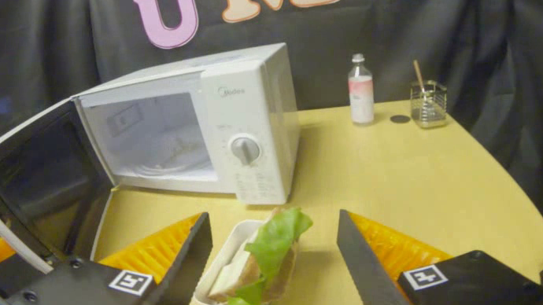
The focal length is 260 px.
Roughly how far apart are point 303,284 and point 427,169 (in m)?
0.306

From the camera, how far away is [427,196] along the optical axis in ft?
1.092

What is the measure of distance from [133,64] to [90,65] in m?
0.271

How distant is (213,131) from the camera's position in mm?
347

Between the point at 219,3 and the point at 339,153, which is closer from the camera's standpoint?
the point at 339,153

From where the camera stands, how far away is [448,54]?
56.1 centimetres

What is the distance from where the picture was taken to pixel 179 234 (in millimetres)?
120

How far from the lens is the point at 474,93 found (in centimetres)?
61.2

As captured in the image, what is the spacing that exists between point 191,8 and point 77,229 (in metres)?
0.756

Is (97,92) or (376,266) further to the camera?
(97,92)

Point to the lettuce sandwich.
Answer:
[264, 263]

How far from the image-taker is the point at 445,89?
1.577 feet

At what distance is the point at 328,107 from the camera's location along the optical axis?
74.9cm

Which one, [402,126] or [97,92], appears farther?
[402,126]

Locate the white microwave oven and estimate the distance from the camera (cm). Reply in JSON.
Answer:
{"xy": [208, 137], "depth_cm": 35.3}

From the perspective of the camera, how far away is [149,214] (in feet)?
1.348

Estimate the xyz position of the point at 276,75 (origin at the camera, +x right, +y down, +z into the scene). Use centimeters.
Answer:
(0.8, -13.4, 37.7)

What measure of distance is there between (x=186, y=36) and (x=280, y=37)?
0.319 metres

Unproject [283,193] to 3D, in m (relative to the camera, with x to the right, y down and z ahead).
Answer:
(0.019, 0.074, 0.394)
